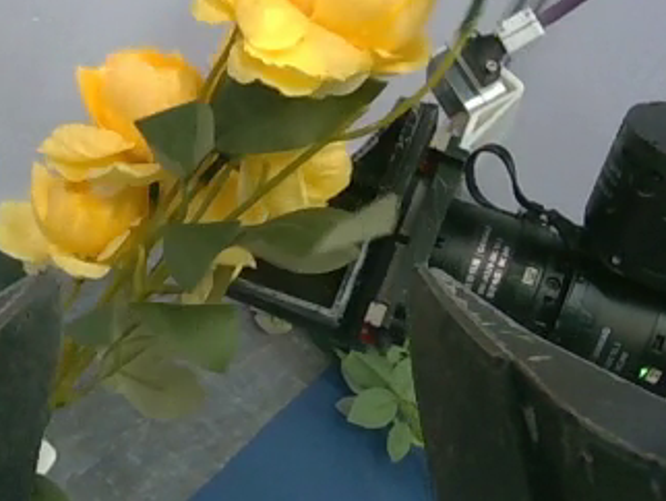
The spot at pixel (360, 456) is how far from the camera?
A) 1369 mm
B) 687 mm
=> B) 687 mm
I need to know which of the spot at pixel (664, 61) and the spot at pixel (580, 435) is farther from the camera.
A) the spot at pixel (580, 435)
B) the spot at pixel (664, 61)
=> B) the spot at pixel (664, 61)
Using depth, how far is the spot at pixel (360, 456) from the spot at pixel (580, 435)?
A) 1348 mm
B) 623 mm
=> B) 623 mm
I need to know: is the spot at pixel (180, 257) over 300 mm from the camera?
A) No
B) Yes
=> A) No
Okay, the spot at pixel (598, 141) versus the spot at pixel (491, 106): which one's closer to the camera?
A) the spot at pixel (491, 106)
B) the spot at pixel (598, 141)
=> A) the spot at pixel (491, 106)
How far back from the lens is the spot at pixel (522, 139)?
A) 599 mm
B) 1021 mm
C) 352 mm
=> B) 1021 mm
